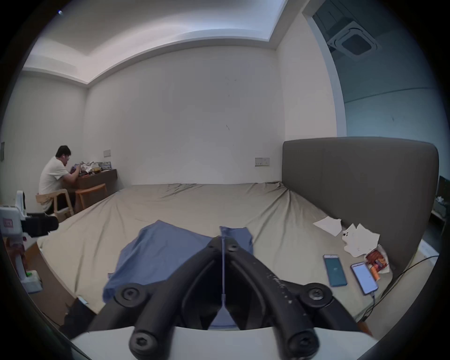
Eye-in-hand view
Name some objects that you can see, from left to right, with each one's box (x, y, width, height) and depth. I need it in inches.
1. white wall socket: [255, 158, 15, 8], 59.3 in
2. white torn paper: [313, 216, 29, 20], 21.9 in

